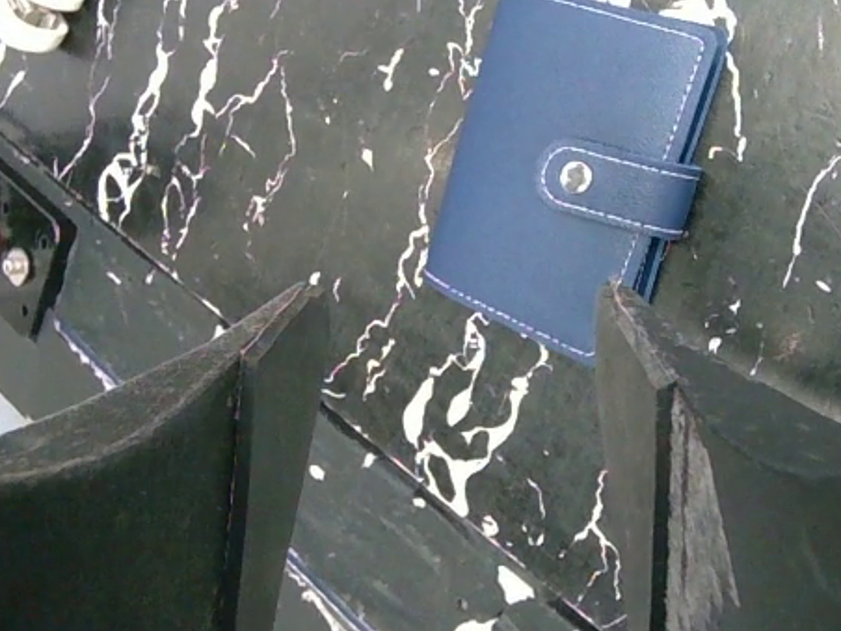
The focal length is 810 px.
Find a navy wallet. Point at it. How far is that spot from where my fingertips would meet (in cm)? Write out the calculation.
Where the fingertips would meet: pixel (455, 301), depth ≈ 14.9 cm
Navy wallet: pixel (570, 177), depth ≈ 23.9 cm
Ahead = object depth - fingertip depth = 23.9 - 14.9 = 9.0 cm
Right of the fingertips ≈ 2.9 cm
Down from the fingertips ≈ -2.6 cm
Straight-line distance = sqrt(ahead^2 + right^2 + down^2) = sqrt(9.0^2 + 2.9^2 + (-2.6)^2) = 9.8 cm
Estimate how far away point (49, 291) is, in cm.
41.4
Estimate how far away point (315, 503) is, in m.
0.33
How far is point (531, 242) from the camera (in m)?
0.25
